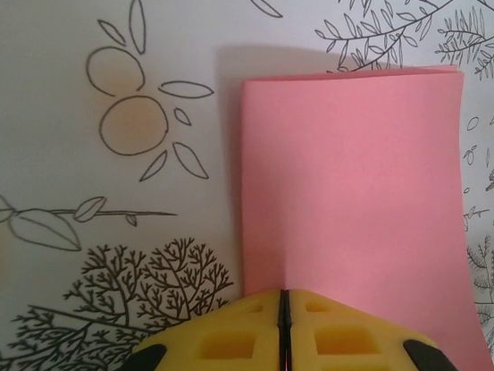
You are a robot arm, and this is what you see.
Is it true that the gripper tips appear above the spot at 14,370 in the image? yes
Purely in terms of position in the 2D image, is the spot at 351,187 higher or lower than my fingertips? higher
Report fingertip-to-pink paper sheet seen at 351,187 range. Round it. 4 centimetres
